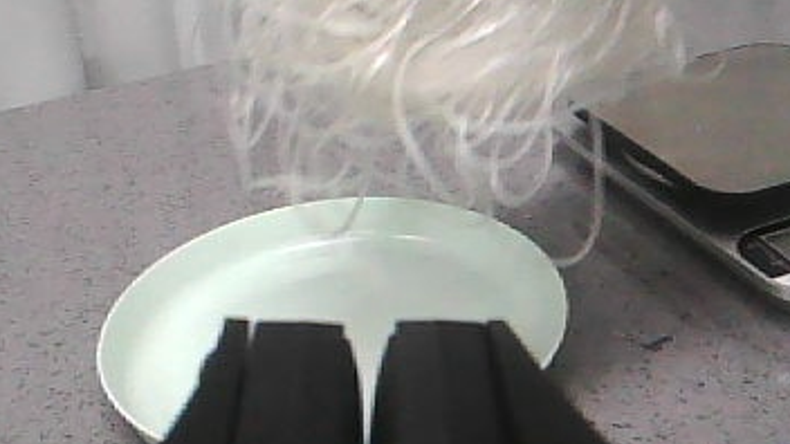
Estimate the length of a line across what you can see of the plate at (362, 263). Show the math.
Actual size ≈ 18.4 cm
Edges: (100, 340), (558, 278)
Size in the image = sqrt((558 - 100)^2 + (340 - 278)^2) = 462 px
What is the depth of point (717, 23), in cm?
75.4
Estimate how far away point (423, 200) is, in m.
0.506
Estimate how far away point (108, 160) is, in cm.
64.5
